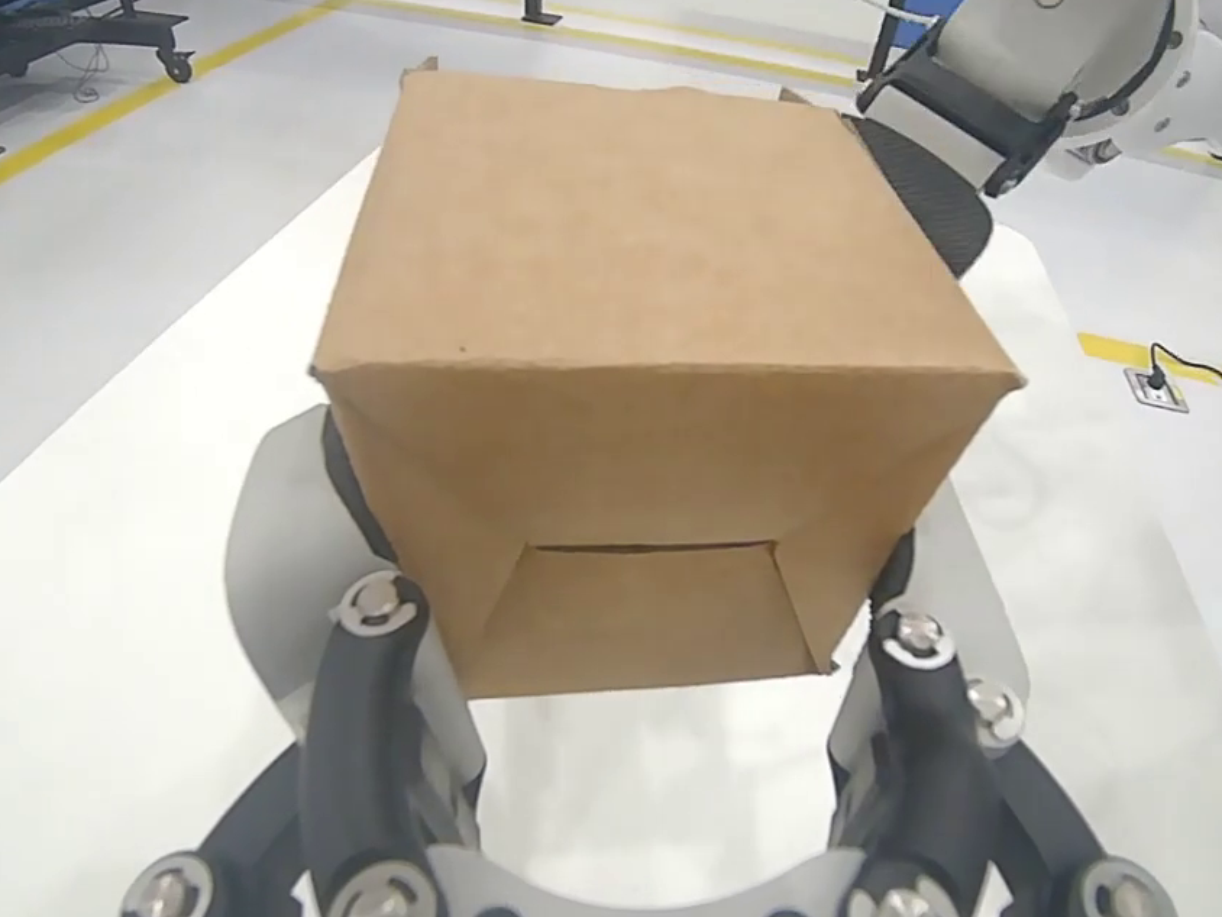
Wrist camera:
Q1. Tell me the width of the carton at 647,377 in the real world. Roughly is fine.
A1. About 0.08 m.

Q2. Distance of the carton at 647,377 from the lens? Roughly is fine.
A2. Roughly 0.08 m.

